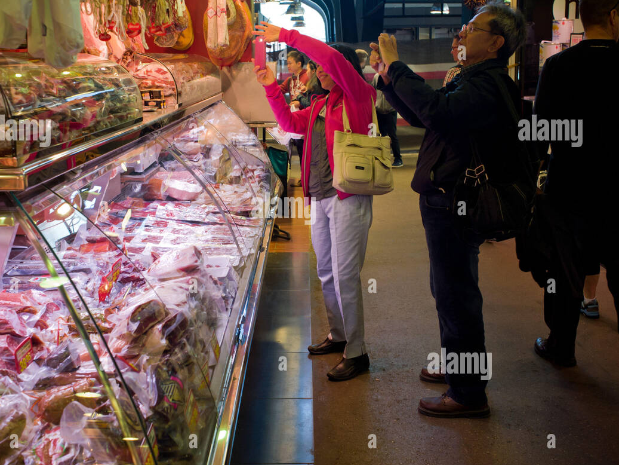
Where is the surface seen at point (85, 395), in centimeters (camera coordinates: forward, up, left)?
(156, -42, 58)

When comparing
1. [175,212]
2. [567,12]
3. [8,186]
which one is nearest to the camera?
[8,186]

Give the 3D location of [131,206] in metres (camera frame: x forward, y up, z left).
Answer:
(2.90, 0.12, 0.86)

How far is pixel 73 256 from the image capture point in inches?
84.6

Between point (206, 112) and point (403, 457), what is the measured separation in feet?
8.79

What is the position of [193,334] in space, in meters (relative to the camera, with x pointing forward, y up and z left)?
(2.06, -0.35, 0.40)

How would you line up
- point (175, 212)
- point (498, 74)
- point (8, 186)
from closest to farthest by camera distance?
point (8, 186) → point (498, 74) → point (175, 212)

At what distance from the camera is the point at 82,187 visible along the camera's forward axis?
1834mm

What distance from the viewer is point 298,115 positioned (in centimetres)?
375

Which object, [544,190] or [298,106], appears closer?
[544,190]

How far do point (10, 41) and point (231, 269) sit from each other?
1.59 metres

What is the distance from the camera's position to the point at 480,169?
8.86 ft

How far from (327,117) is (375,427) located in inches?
63.7

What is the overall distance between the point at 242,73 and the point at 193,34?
592 mm

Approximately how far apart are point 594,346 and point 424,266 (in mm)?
1815

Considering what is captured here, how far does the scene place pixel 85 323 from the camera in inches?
67.7

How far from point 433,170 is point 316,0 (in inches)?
711

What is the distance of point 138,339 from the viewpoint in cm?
180

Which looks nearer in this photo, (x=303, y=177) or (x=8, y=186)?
(x=8, y=186)

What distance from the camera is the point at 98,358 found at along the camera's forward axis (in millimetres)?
1523

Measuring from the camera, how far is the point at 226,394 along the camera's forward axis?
2.11 m

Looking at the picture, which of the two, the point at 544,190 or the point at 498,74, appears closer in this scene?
the point at 498,74

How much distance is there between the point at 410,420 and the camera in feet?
9.80
